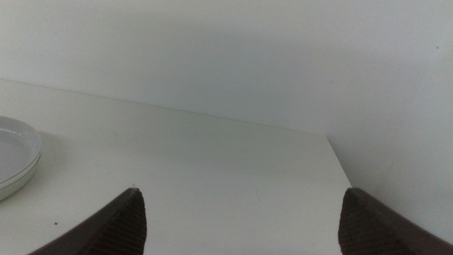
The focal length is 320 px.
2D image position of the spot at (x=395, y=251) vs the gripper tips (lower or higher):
lower
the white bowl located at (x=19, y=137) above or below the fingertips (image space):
above
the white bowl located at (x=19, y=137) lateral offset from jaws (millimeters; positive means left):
297
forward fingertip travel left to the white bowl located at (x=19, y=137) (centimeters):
31.5
